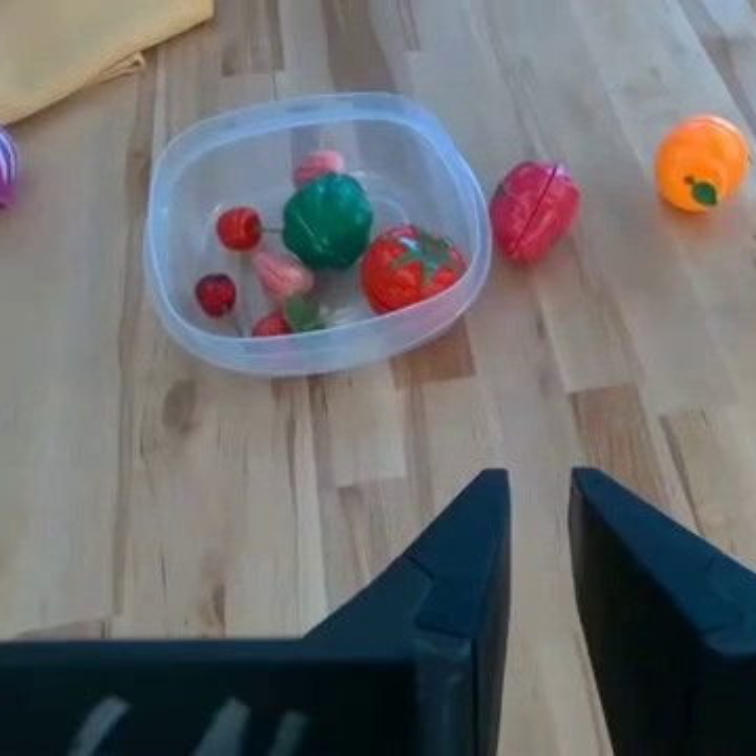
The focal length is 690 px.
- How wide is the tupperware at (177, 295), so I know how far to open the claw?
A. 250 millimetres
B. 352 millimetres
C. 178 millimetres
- C
